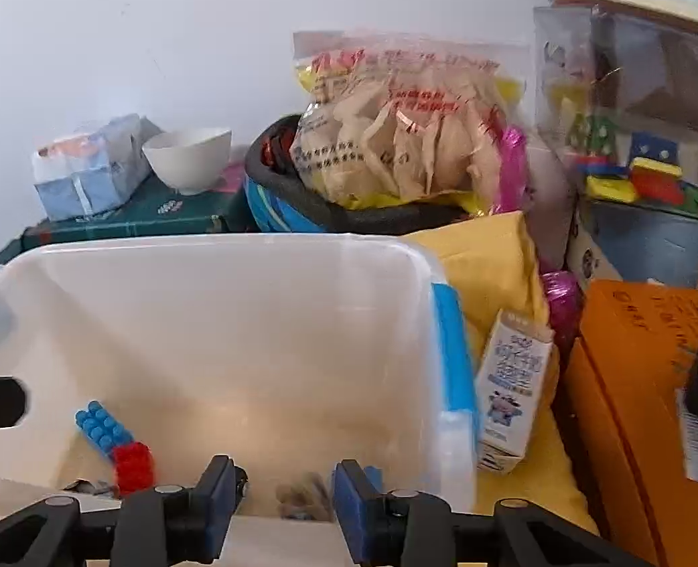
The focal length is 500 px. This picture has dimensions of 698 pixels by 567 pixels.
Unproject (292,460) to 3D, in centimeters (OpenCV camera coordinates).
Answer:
(-3.8, 12.1, 32.4)

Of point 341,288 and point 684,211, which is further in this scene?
point 684,211

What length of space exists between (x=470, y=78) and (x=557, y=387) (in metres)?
0.324

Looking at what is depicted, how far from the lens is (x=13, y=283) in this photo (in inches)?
10.82

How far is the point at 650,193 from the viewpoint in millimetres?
364

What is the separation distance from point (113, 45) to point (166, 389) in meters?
0.507

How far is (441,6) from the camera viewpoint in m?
0.539

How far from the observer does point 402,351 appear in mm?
299

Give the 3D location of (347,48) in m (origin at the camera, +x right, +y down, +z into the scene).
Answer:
(0.005, -0.288, 0.564)

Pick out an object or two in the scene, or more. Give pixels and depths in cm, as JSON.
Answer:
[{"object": "container", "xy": [223, 242], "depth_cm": 28.8}, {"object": "blue brick", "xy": [100, 430], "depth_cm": 31.8}, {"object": "small milk carton", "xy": [515, 387], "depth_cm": 33.8}, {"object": "orange box", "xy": [646, 399], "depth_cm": 26.8}]

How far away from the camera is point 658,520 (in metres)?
0.224

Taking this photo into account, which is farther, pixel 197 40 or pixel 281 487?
pixel 197 40

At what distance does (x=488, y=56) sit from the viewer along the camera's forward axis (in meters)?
0.564

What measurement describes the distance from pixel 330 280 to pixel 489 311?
0.160 meters

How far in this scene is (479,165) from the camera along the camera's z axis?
0.444m

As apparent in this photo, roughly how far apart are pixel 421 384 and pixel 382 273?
7.6cm

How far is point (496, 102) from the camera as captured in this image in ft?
1.568

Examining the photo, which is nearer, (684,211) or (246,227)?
(684,211)
